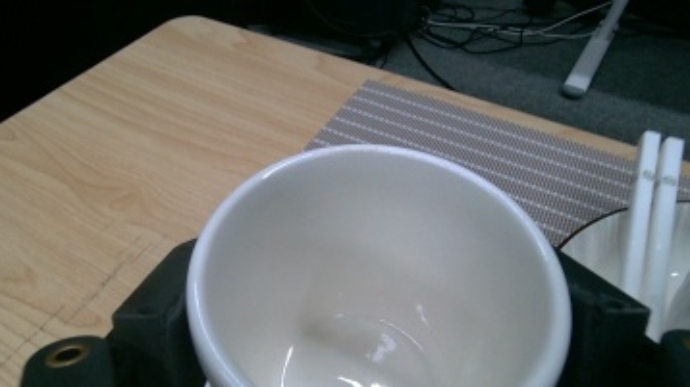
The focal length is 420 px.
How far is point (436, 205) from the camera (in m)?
0.094
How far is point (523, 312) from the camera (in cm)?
7.9
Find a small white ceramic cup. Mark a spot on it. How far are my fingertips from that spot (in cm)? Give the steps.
Where the fingertips would meet: at (358, 255), depth ≈ 11.2 cm
Small white ceramic cup: at (378, 299), depth ≈ 11.4 cm
Forward = object depth - fingertip depth = 11.4 - 11.2 = 0.2 cm
Right of the fingertips ≈ 0.6 cm
Down from the fingertips ≈ 1.2 cm
Distance = sqrt(forward^2 + right^2 + down^2) = sqrt(0.2^2 + 0.6^2 + 1.2^2) = 1.4 cm
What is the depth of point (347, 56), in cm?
150.5
